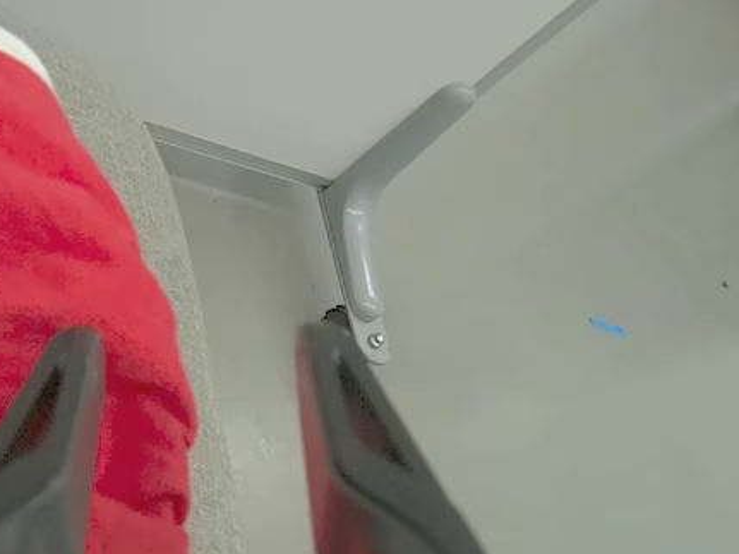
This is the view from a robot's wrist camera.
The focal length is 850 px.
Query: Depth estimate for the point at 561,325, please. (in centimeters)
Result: 142.5 cm, roughly.
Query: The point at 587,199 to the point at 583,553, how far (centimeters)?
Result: roughly 70.8 cm
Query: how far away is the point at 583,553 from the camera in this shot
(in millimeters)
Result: 1195 mm.
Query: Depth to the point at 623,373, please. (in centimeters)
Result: The point at 623,373 sits about 149.2 cm away.
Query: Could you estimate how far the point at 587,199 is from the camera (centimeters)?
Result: I'd say 168.3 cm.
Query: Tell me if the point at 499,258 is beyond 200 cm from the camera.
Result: No.
